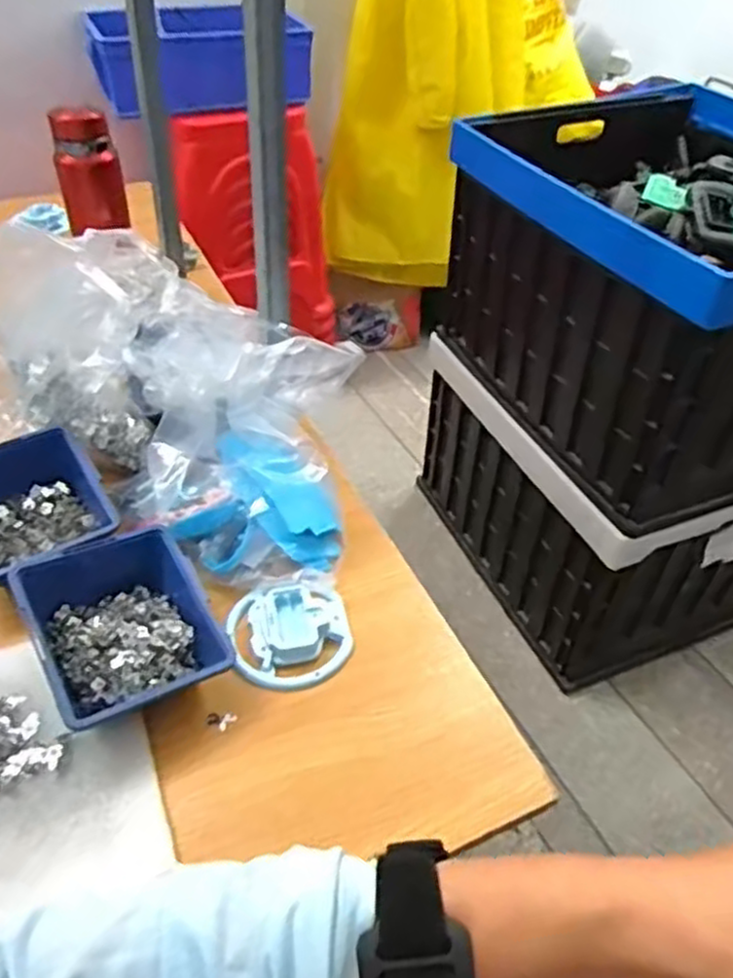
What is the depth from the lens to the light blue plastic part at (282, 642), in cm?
58.5
